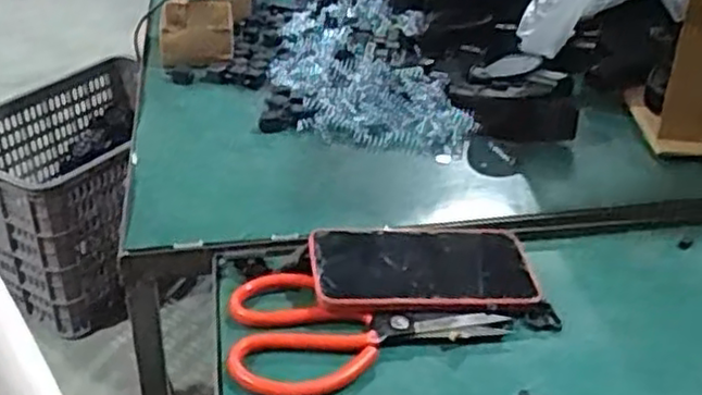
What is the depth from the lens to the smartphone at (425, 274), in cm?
55.1
